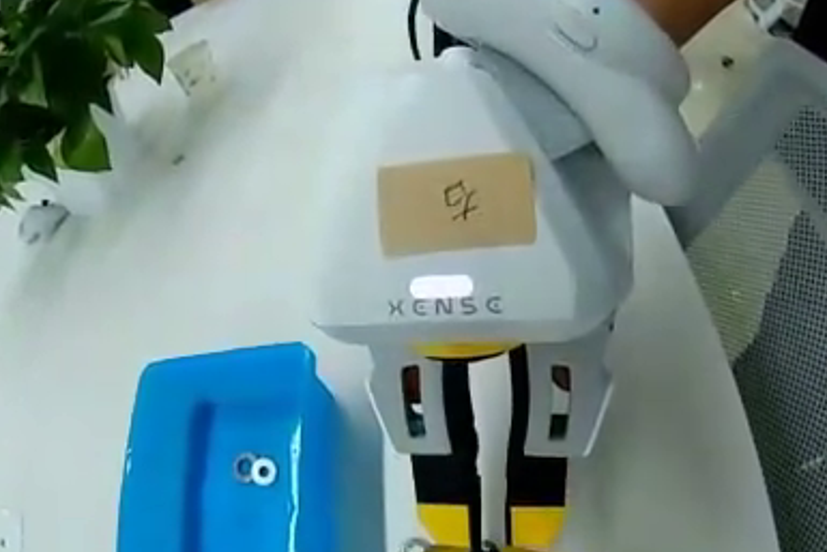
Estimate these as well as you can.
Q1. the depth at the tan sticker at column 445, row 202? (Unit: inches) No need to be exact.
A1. Close to 3 inches.

